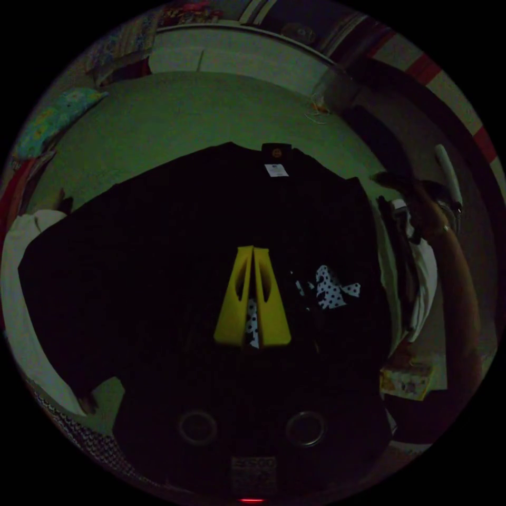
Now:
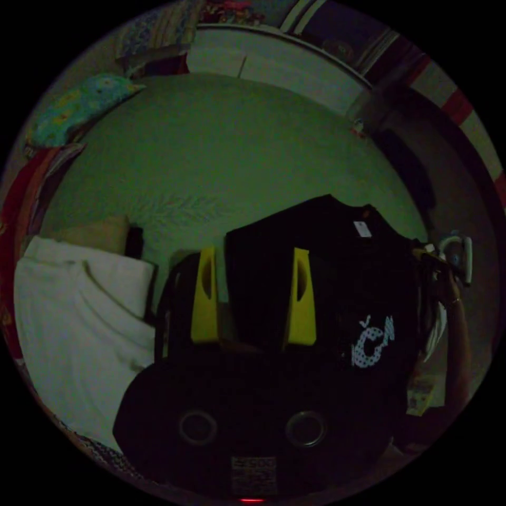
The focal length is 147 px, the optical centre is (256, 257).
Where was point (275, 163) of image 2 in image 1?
[190, 133]
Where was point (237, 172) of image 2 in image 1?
[149, 147]
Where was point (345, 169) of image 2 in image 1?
[283, 132]
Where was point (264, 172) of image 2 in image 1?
[174, 142]
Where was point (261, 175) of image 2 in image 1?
[170, 145]
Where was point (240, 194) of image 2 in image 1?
[145, 163]
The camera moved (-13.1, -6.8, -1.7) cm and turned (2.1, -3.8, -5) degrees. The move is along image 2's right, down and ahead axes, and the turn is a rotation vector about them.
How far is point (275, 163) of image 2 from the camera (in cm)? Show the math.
In image 1: (190, 133)
Lens distortion: too large to triangulate
Depth by eye: about 24.4 cm
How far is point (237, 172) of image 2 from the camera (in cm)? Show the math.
In image 1: (149, 147)
Lens distortion: too large to triangulate
Depth by eye: about 21.3 cm
